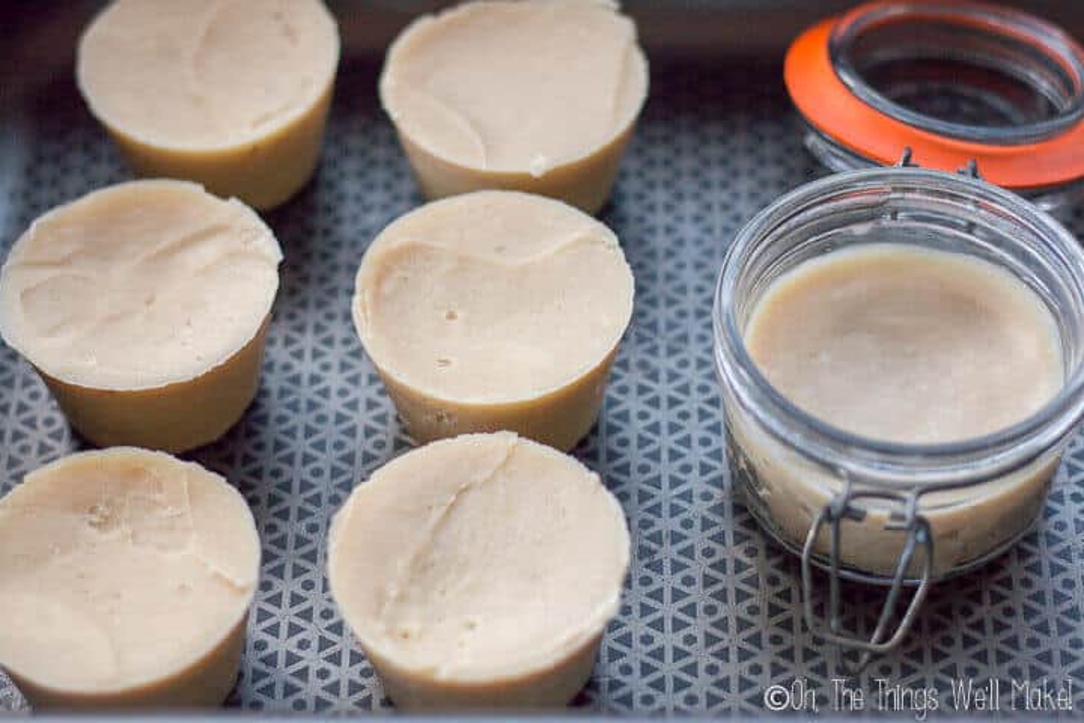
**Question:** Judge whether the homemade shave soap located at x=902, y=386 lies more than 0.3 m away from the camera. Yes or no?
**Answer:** yes

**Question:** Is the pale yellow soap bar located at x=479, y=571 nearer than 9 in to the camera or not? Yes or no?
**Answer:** no

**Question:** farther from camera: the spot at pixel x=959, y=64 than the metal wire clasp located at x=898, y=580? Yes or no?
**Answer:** yes

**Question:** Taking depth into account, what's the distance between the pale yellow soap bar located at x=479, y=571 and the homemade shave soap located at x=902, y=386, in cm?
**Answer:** 11 cm

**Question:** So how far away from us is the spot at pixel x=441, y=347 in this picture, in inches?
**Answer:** 23 in

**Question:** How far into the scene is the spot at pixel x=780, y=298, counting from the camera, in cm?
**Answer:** 58 cm

